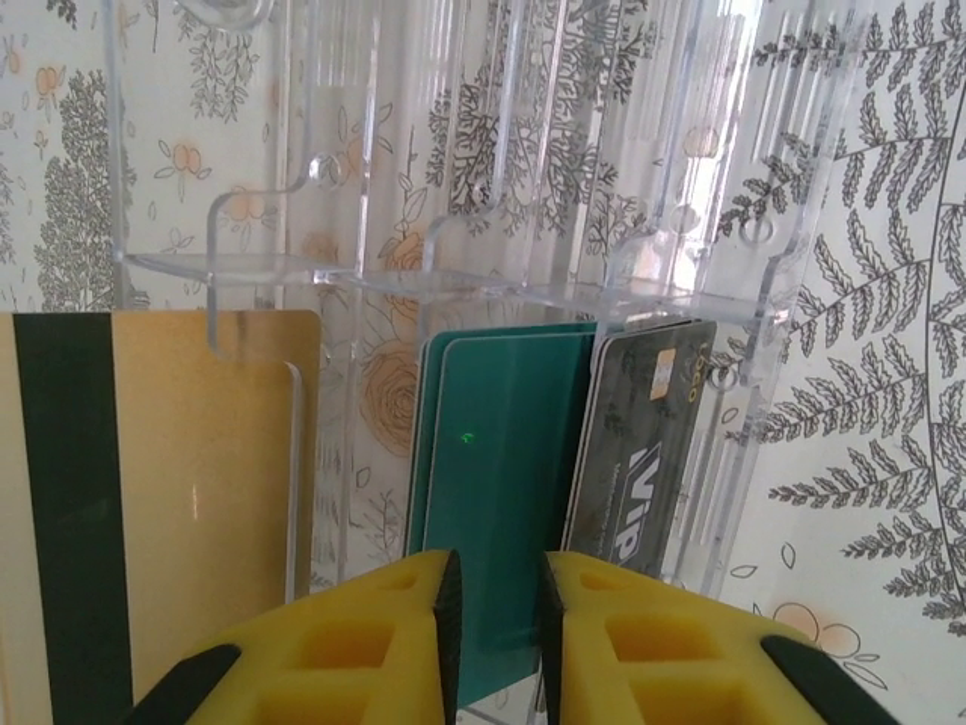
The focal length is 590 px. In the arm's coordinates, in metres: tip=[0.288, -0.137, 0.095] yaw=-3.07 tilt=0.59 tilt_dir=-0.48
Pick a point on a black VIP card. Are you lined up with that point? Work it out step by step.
Black VIP card: pixel (649, 373)
Spot straight below the gripper: (567, 515)
Error right in the image ≈ 0.011 m
Error up in the image ≈ 0.026 m
Image right, in the arm's axes = (cos(yaw), sin(yaw)) = (cos(-3.07), sin(-3.07)) = (-0.997, -0.072)
Image up, in the arm's axes = (-sin(yaw), cos(yaw)) = (0.072, -0.997)
Move = error right * image right + error up * image up = 0.011 * (-0.997, -0.072) + 0.026 * (0.072, -0.997) = (-0.009, -0.027) m
Target = tip + move = (0.288, -0.137) + (-0.009, -0.027) = (0.279, -0.164) m
Length of the move = sqrt((-0.009)^2 + (-0.027)^2) = 0.028 m
Lined up (within 0.02 m)? 0.028 >= 0.02, so no
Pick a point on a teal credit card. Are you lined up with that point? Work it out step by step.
Teal credit card: pixel (510, 393)
Spot straight below the gripper: (567, 515)
Error right in the image ≈ -0.006 m
Error up in the image ≈ 0.027 m
Image right, in the arm's axes = (cos(yaw), sin(yaw)) = (cos(-3.07), sin(-3.07)) = (-0.997, -0.072)
Image up, in the arm's axes = (-sin(yaw), cos(yaw)) = (0.072, -0.997)
Move = error right * image right + error up * image up = -0.006 * (-0.997, -0.072) + 0.027 * (0.072, -0.997) = (0.008, -0.026) m
Target = tip + move = (0.288, -0.137) + (0.008, -0.026) = (0.296, -0.163) m
Length of the move = sqrt(0.008^2 + (-0.026)^2) = 0.027 m
Lined up (within 0.02 m)? 0.027 >= 0.02, so no
